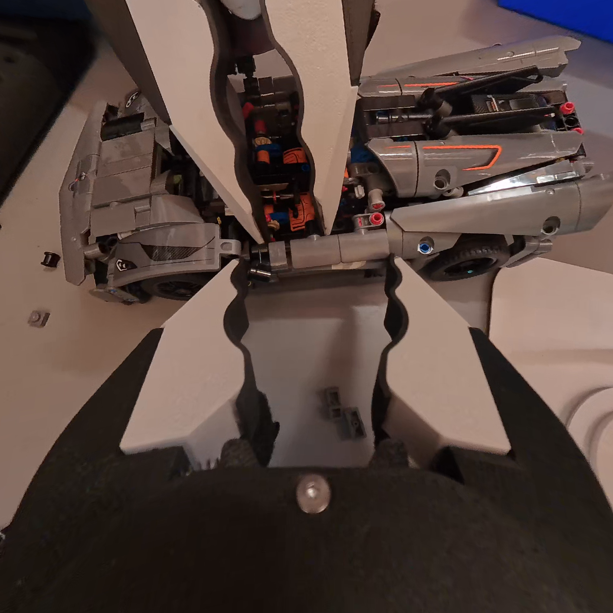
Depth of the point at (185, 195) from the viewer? I'd say 0.153 m.
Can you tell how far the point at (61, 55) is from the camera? Looks like 0.214 m.
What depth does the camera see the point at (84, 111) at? 0.219 m or so.
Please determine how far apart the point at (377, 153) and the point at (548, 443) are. Straight line: 0.124 m.
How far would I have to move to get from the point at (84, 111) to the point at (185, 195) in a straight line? roughly 0.152 m
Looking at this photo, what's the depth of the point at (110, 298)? I'd say 0.170 m.
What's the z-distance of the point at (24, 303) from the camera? Depth: 0.187 m.
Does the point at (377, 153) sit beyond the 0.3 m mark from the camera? no
